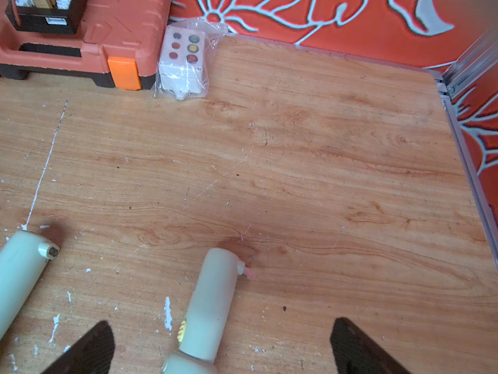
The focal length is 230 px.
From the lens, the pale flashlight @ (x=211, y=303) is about 20.4 cm away.
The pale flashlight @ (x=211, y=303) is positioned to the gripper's left.
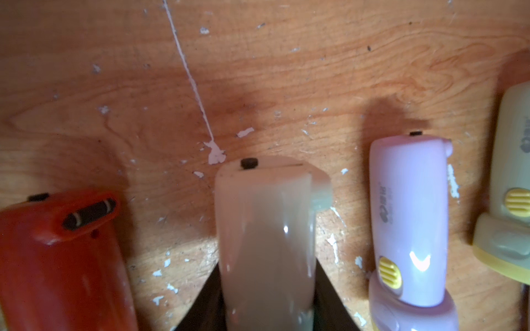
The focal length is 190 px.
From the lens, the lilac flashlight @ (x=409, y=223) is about 10.1 cm away.
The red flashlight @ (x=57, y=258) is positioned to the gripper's left.
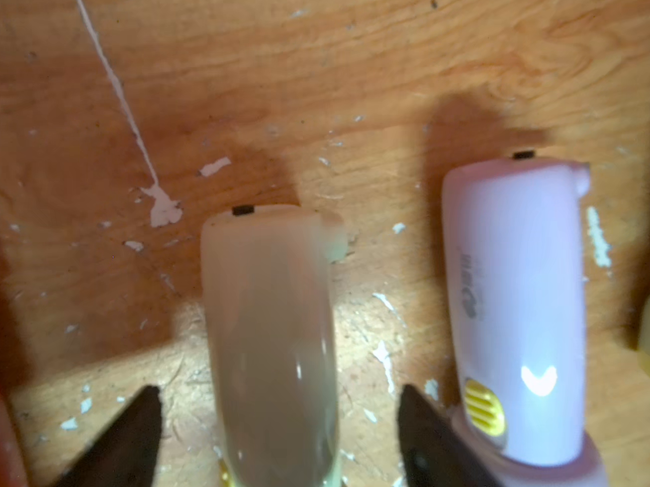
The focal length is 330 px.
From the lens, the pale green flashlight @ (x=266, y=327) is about 8.1 cm away.
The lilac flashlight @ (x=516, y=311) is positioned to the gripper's right.
